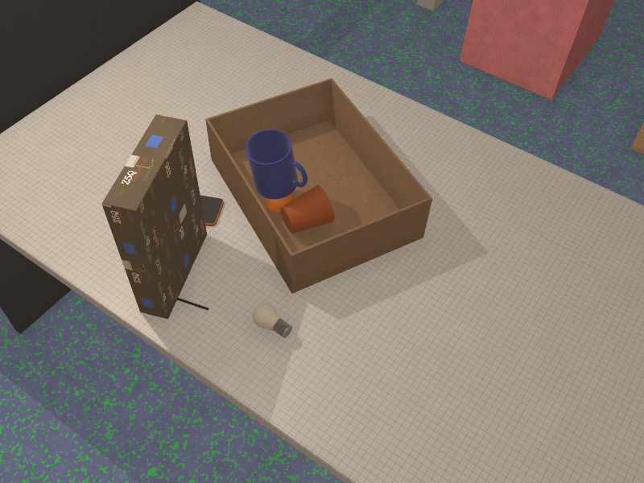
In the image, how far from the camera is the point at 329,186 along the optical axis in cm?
144.8

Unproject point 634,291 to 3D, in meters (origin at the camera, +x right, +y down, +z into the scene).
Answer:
(0.607, 0.096, 1.302)

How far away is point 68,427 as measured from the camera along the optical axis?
175.1 cm

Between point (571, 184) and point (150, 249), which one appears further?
point (571, 184)

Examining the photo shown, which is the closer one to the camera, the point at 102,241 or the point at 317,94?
the point at 102,241

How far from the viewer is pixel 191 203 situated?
1.227m

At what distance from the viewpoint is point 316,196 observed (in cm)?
132.5

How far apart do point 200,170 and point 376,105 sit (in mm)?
457

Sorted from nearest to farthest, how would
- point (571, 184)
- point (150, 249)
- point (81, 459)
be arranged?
1. point (150, 249)
2. point (571, 184)
3. point (81, 459)

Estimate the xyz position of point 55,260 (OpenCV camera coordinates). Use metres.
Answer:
(-0.520, 0.037, 1.313)

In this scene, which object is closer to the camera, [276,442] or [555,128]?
[276,442]

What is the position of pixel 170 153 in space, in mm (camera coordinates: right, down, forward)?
(-244, -142, 1079)

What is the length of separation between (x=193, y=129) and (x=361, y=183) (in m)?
0.417

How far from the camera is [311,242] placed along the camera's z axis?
1.352m

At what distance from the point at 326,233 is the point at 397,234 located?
0.150 m

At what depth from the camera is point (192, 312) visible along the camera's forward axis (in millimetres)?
1248

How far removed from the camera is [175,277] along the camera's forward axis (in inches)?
48.26

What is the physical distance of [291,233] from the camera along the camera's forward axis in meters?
1.365

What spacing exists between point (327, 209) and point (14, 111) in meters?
0.776

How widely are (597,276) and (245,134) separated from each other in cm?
78.9

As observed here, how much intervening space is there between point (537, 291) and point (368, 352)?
360 mm

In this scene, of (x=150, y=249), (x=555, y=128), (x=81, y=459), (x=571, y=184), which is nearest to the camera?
(x=150, y=249)

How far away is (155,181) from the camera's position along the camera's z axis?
1.045 meters
